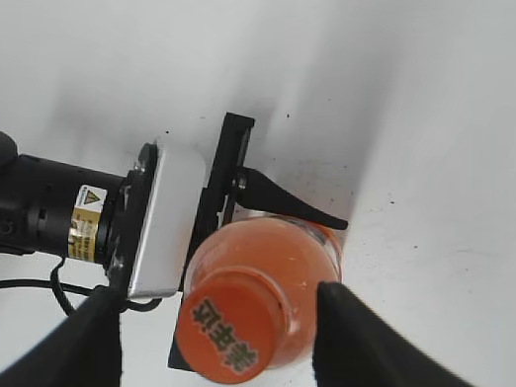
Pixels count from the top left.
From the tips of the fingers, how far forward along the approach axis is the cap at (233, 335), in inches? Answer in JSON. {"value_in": 0.2}
